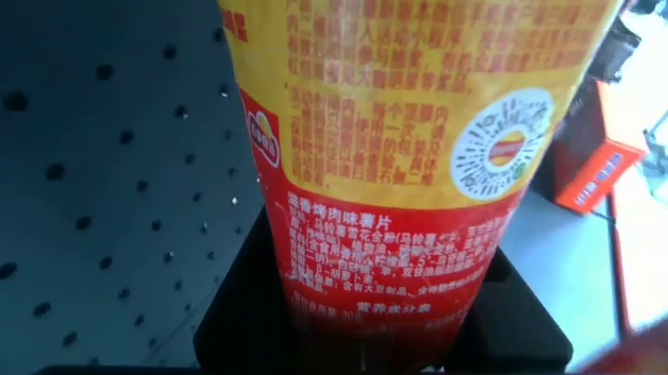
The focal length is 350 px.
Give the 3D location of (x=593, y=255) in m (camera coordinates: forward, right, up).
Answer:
(0.381, 0.285, -0.075)

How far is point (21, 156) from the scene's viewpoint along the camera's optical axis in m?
0.10

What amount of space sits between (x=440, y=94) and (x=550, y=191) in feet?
1.65

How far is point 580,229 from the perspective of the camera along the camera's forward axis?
0.41 metres

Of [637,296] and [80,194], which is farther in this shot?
[637,296]

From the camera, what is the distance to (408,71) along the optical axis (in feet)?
0.12

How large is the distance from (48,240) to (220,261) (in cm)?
9.9

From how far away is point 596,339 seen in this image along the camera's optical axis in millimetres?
300

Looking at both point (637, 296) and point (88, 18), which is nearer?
point (88, 18)

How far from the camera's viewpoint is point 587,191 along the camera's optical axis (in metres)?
0.41

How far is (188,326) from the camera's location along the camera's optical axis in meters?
0.20

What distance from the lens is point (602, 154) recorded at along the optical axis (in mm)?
383

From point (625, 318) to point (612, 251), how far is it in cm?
9.7

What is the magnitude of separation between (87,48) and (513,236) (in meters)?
0.40

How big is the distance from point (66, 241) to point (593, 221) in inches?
20.29

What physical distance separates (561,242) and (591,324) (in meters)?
0.10

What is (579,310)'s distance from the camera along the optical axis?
0.32 meters

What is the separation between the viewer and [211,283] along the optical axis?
203 mm

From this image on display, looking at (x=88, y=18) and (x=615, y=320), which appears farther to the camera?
(x=615, y=320)

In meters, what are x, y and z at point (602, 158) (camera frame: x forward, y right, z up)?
(0.385, 0.298, 0.032)

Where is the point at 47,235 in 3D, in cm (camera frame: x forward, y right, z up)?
(11.0, -9.2, -1.5)
